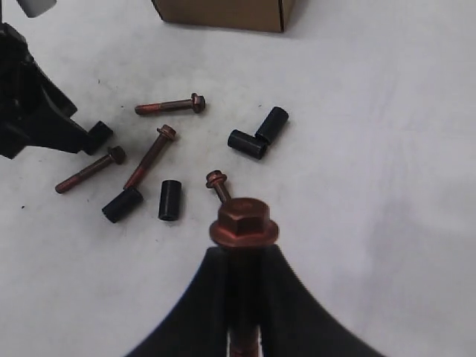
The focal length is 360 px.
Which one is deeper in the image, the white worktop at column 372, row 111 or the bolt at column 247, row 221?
white worktop
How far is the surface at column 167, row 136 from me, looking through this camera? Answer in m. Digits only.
0.350
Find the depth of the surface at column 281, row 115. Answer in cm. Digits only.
33.6
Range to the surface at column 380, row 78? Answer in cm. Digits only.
34.7
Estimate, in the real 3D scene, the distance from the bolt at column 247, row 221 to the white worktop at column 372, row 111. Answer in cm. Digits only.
27.3
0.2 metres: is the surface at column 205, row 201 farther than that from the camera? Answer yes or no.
yes
